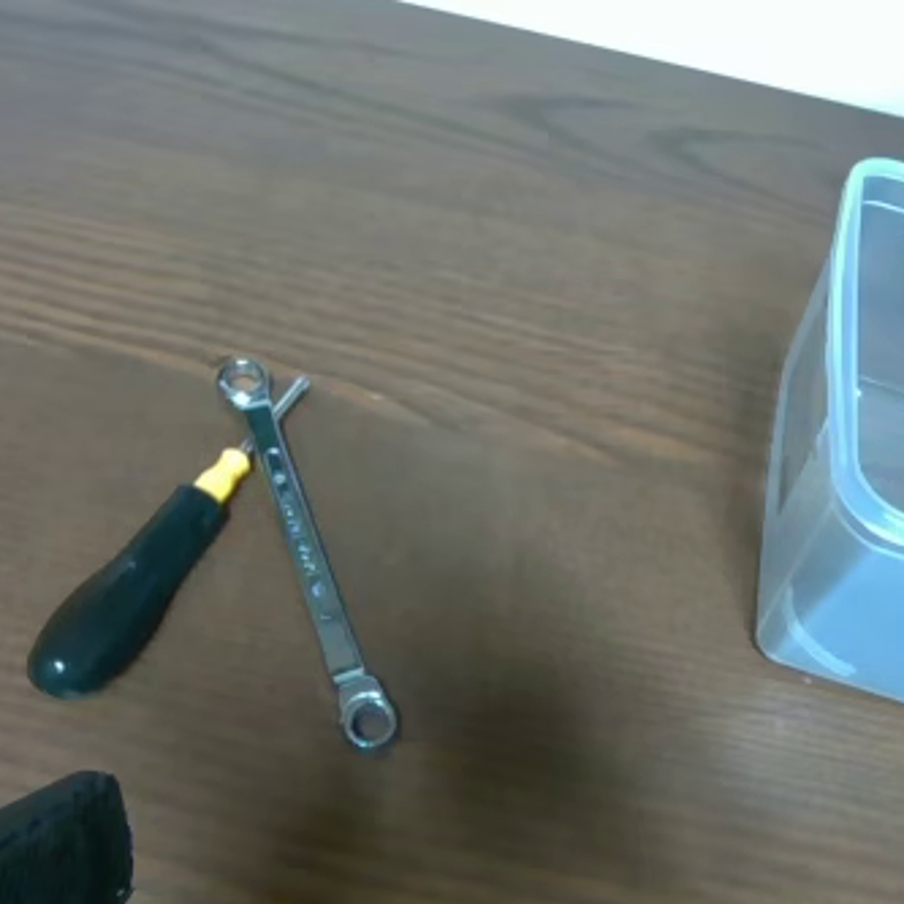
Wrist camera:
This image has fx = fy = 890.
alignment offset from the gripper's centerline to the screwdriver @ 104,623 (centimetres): 13.3 left, 7.7 down
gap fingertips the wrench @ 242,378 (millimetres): 289
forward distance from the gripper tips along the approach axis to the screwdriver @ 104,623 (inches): 5.7
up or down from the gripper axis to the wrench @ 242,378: down
